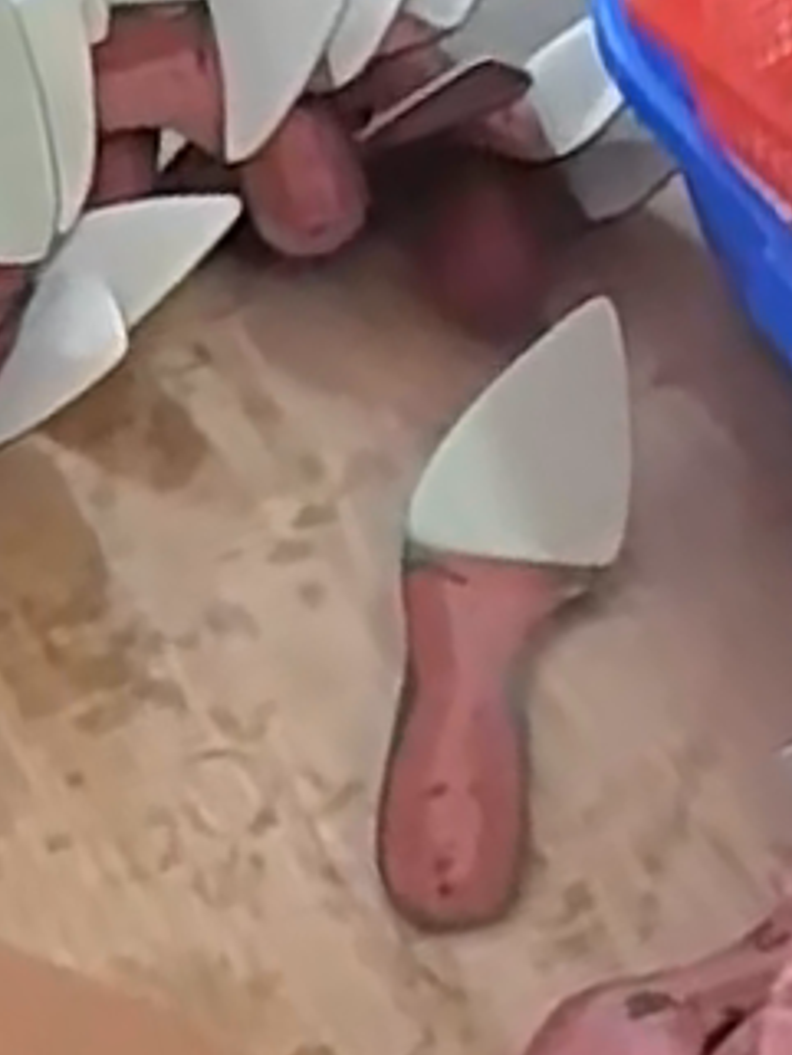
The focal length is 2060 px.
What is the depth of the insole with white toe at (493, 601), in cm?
80.5
